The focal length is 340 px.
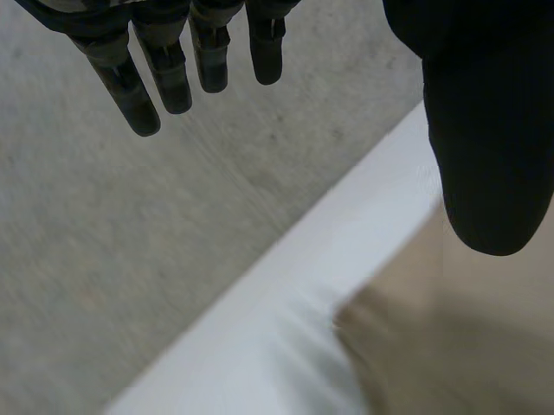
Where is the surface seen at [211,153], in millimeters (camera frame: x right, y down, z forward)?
(-116, -100, 593)

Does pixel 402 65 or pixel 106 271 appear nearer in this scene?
pixel 106 271

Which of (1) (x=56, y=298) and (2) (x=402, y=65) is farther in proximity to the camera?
(2) (x=402, y=65)

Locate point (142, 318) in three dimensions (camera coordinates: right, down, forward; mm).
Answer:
(-222, 178, 554)

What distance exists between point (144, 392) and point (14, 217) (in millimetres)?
321

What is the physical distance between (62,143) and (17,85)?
101 millimetres

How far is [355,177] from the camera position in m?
0.630

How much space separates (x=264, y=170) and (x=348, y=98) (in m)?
0.234

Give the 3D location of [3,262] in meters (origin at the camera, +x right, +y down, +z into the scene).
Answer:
(-0.402, 0.076, 0.492)

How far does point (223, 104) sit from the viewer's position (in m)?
0.600

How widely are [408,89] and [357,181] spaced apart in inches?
11.14

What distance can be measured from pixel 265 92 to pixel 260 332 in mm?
425

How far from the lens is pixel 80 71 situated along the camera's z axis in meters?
0.524

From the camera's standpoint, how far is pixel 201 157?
1.928ft

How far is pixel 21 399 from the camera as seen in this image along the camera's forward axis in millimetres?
500

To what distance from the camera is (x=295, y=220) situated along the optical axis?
2.117 feet

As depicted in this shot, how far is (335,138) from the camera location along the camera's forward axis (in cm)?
67.5

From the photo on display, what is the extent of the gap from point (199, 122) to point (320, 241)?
293 millimetres

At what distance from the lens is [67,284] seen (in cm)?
52.0

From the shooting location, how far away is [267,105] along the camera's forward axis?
0.628 metres
